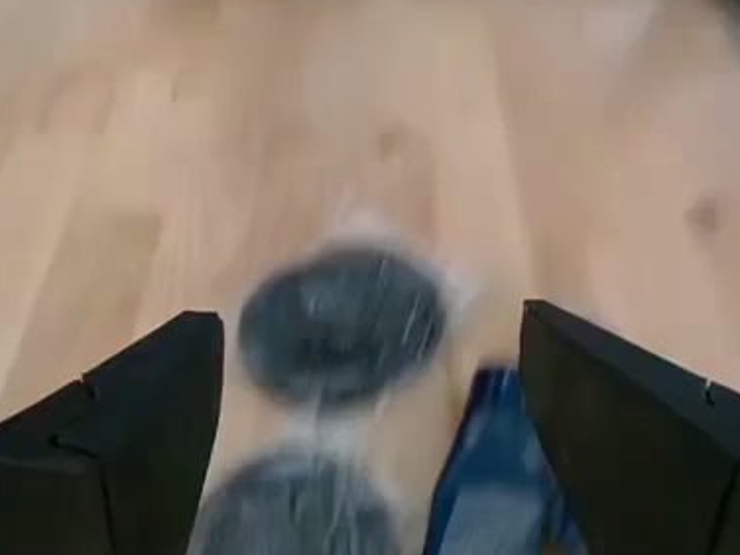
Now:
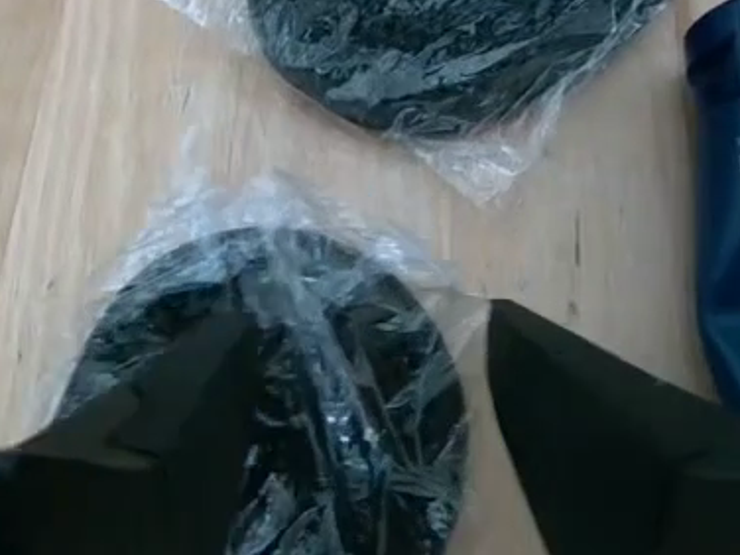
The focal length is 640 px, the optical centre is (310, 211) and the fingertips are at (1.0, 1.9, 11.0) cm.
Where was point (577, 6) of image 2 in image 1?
[393, 353]
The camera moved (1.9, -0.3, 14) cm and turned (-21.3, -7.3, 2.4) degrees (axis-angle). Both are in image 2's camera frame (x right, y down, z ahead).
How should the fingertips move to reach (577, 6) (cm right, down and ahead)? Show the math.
In image 1: (393, 353)
Lens distortion: small
Without the rotation = (393, 353) rotated by (21.3, 7.3, -2.4) degrees = (478, 107)
Disparity in y = 107 - 6 = 101 px
Pixels from centre = 107 - 211 = -104 px
Depth = (focal length × move down - pixels from centre × move ahead) / disparity = (640 × (-0.3) - (-104) × 14) / 101 = (-192 - (-1456)) / 101 = 1264 / 101 = 12.5 cm
Right of the camera = (x - centre x) × depth / focal length = (577 - 310) × 12.5 / 640 = 5.2 cm
Down from the camera = (y - centre y) × depth / focal length = (6 - 211) × 12.5 / 640 = -4.0 cm
From the fingertips = (right, down, depth) - fingertips = (5.2, -4.0, 12.5) - (1.0, 1.9, 11.0) = (4.2, -5.9, 1.5) cm
Between the fingers? no
